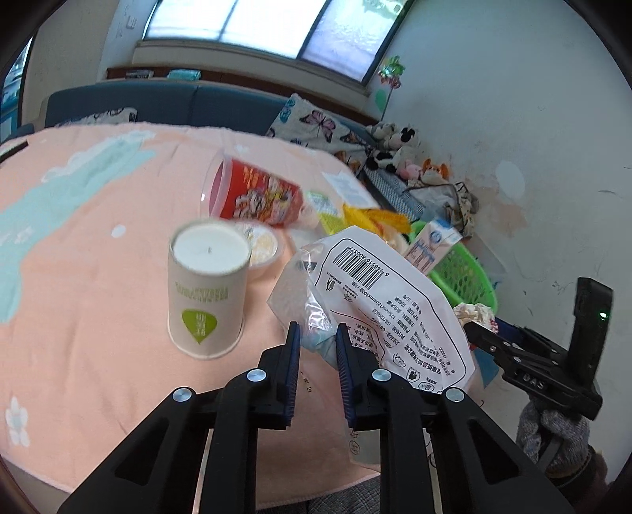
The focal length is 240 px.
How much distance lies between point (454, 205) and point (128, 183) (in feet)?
4.01

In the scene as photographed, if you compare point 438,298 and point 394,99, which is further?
point 394,99

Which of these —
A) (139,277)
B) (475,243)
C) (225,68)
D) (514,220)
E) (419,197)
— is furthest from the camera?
(225,68)

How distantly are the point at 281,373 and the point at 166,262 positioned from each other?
188 millimetres

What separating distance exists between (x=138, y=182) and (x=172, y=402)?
1.121 feet

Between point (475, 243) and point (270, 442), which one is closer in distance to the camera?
point (270, 442)

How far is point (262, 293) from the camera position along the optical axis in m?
0.23

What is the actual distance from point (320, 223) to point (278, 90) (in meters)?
1.51

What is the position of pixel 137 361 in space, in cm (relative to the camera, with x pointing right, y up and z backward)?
(-13.2, -6.9, -13.6)

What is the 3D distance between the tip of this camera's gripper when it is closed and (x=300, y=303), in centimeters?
2.1

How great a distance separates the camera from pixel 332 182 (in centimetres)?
50.8

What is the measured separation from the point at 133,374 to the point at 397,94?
204.9cm

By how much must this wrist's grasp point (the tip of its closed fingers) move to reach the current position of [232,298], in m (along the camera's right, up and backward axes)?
(-0.050, 0.017, -0.012)

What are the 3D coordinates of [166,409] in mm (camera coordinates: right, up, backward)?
(-46, -44, -56)

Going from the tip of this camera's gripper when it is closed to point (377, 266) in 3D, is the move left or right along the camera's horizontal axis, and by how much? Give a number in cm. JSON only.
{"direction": "right", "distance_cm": 3.5}

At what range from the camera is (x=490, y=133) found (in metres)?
0.86

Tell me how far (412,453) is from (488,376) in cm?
103.6

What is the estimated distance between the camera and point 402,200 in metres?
1.17

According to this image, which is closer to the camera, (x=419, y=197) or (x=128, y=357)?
(x=128, y=357)

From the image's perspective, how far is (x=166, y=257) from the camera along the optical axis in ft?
0.69

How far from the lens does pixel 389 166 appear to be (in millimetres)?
1289

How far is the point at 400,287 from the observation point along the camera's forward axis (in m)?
0.13

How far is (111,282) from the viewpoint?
164 millimetres

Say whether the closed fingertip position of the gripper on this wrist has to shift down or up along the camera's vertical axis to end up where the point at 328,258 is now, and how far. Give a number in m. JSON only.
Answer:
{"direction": "up", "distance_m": 0.040}

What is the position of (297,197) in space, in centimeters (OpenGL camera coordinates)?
(-2.1, 8.8, -29.0)

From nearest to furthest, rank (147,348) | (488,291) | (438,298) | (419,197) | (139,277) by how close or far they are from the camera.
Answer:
(438,298) → (147,348) → (139,277) → (488,291) → (419,197)

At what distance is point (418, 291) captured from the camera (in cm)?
12.9
